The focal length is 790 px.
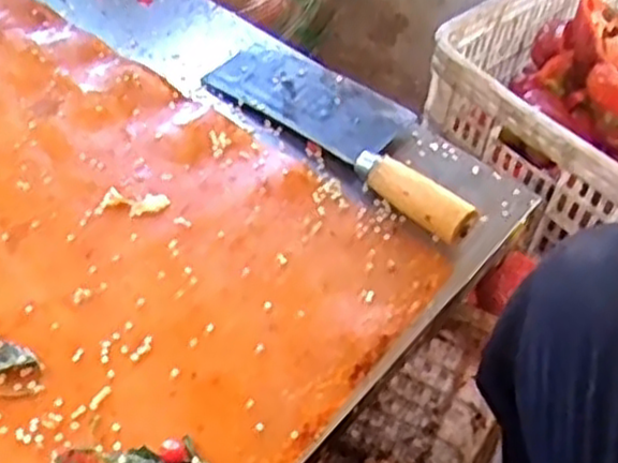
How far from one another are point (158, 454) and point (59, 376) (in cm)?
8.6

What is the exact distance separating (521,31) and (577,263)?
0.693 m

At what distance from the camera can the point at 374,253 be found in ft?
1.877

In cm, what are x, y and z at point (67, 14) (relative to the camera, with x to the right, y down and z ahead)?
(-22.5, -20.2, 74.0)

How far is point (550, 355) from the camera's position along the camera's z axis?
0.474 meters

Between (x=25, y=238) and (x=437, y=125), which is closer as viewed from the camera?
(x=25, y=238)

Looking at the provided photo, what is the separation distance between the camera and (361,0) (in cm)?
142.2

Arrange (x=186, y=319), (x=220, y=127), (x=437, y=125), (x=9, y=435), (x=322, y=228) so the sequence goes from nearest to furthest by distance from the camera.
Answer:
(x=9, y=435) → (x=186, y=319) → (x=322, y=228) → (x=220, y=127) → (x=437, y=125)

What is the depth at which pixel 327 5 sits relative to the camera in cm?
112.2

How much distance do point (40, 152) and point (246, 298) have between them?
0.214 meters

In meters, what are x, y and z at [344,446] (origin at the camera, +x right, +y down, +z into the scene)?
(0.040, 0.238, 0.872)

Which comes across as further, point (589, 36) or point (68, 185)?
point (589, 36)

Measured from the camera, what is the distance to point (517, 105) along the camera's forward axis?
0.854 m

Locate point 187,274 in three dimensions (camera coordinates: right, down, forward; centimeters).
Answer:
(-8.5, 3.0, 55.1)

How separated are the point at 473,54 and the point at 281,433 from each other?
0.679 meters

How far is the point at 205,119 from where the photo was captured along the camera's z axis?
65.2 cm

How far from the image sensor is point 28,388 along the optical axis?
0.489 metres

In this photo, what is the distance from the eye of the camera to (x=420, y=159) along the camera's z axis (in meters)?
0.651

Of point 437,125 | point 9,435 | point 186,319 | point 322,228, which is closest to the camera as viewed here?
point 9,435

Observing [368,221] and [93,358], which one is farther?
[368,221]

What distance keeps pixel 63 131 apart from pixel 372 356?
1.034 feet

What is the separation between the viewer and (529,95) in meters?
1.019

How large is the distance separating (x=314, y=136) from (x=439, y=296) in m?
0.171
